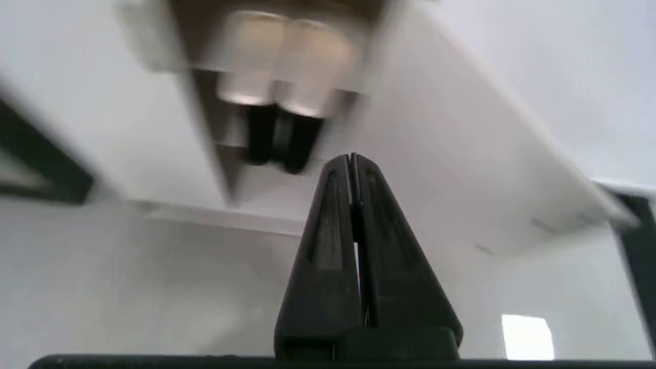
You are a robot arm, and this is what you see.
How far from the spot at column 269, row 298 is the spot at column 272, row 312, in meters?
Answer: 0.036 meters.
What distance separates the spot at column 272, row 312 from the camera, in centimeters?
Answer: 85.9 centimeters.
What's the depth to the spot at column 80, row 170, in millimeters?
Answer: 898 millimeters.
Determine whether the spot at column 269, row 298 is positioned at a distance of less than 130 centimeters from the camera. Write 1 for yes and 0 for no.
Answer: 1
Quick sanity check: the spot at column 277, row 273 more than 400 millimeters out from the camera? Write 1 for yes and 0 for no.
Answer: 1
